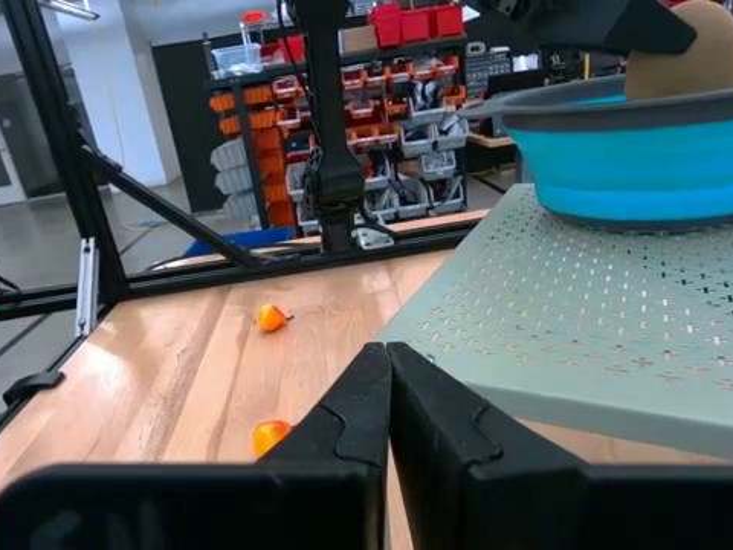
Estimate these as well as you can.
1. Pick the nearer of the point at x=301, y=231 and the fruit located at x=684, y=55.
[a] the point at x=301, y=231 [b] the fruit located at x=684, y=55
b
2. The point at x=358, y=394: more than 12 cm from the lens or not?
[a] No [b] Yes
a
